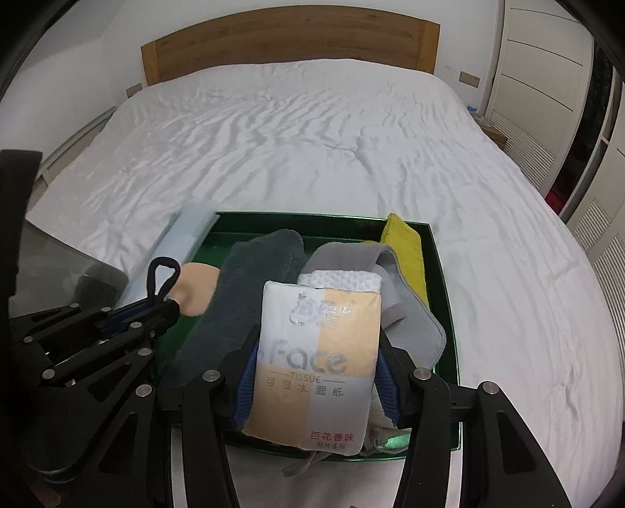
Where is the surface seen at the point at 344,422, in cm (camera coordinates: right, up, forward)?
(1.2, -6.3, 8.2)

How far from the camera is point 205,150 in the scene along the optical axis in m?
0.34

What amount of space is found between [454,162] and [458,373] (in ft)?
1.12

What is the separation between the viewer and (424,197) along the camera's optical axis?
0.851ft

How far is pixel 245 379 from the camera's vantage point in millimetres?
78

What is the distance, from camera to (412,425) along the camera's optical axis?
2.36 inches

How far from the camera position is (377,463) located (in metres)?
0.11

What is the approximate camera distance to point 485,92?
0.88 meters

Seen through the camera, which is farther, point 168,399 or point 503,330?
point 503,330

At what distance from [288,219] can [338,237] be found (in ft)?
0.16

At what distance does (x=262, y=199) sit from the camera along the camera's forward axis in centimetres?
24.9

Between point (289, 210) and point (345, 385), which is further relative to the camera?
point (289, 210)

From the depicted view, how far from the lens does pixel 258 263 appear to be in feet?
0.56

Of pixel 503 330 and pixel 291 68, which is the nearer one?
pixel 503 330

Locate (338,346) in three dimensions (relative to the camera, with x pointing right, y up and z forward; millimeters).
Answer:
(9, -31, 91)

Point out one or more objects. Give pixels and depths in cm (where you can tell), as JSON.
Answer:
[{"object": "yellow cloth", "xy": [406, 250], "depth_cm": 19.5}, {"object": "green tray", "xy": [438, 275], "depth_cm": 18.5}, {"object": "beige puff", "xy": [195, 289]}, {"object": "tissue pack", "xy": [316, 352], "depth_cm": 9.1}]

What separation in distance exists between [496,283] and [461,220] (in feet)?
0.28

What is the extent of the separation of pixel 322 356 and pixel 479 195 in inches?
12.84
